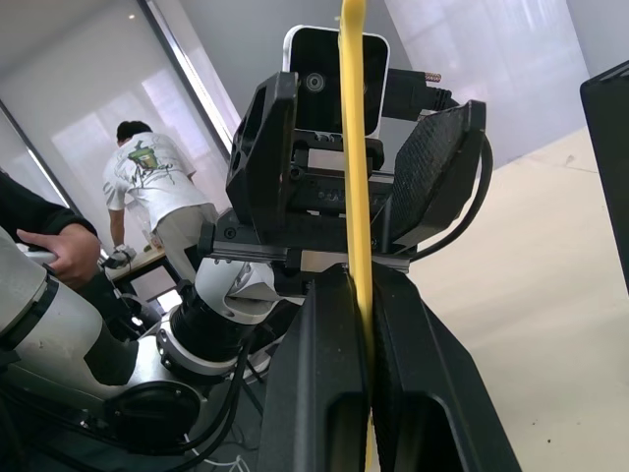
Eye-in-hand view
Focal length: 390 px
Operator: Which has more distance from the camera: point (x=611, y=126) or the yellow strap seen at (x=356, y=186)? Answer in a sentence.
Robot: Out of the yellow strap seen at (x=356, y=186) and point (x=611, y=126), the one further from the camera is point (x=611, y=126).
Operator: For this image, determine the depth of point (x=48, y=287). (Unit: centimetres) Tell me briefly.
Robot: Along the camera's viewing axis, point (x=48, y=287) is 25.3 centimetres out.
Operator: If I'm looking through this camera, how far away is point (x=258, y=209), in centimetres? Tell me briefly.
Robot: The camera is separated from point (x=258, y=209) by 12.2 centimetres.
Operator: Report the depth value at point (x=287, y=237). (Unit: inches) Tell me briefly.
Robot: The z-distance from the camera to point (x=287, y=237) is 5.5 inches.
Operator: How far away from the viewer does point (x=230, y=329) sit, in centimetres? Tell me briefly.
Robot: In camera coordinates, point (x=230, y=329) has a depth of 28.2 centimetres.
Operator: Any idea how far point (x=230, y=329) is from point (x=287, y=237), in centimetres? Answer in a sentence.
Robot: The real-world distance between point (x=230, y=329) and point (x=287, y=237) is approximately 16.7 centimetres.
